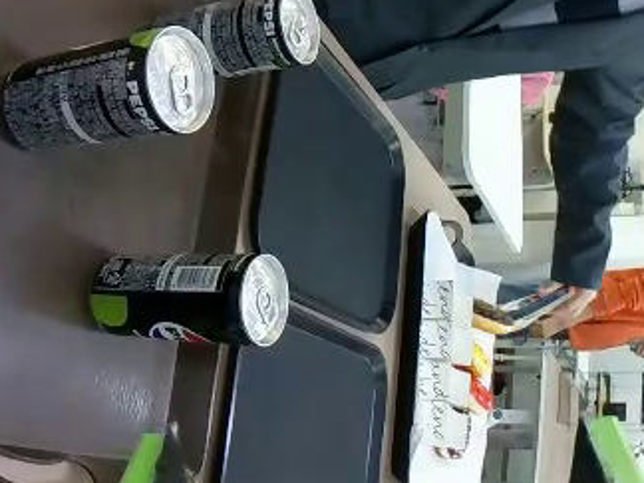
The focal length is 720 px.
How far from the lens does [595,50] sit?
83.6 cm

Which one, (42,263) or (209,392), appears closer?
(42,263)

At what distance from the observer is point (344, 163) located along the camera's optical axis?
773 millimetres

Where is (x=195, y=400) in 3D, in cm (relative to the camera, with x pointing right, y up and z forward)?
(-9.3, -11.7, 51.5)

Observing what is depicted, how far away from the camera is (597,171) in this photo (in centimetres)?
102.1

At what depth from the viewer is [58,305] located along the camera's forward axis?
40.3 centimetres

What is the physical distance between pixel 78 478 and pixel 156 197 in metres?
0.194

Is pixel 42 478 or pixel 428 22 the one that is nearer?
pixel 42 478

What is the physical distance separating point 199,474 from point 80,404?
0.140 metres

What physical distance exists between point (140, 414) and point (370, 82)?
0.576 metres

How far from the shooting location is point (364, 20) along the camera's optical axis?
825 mm

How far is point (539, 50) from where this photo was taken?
0.841m

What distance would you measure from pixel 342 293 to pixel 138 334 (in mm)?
354

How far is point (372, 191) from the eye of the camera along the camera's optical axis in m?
0.838

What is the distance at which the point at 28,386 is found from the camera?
0.380 meters

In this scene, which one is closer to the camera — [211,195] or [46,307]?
[46,307]

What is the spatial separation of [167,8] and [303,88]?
0.214 m

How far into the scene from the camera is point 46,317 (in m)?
0.394

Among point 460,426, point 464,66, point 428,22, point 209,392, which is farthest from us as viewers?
point 460,426

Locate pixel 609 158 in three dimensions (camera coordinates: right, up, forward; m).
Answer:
(0.426, 0.122, 1.008)

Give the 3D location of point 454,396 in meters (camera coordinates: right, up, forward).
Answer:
(0.185, -0.220, 0.990)

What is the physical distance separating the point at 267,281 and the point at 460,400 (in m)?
0.686

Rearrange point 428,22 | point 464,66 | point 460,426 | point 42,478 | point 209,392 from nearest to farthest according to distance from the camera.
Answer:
1. point 42,478
2. point 209,392
3. point 428,22
4. point 464,66
5. point 460,426
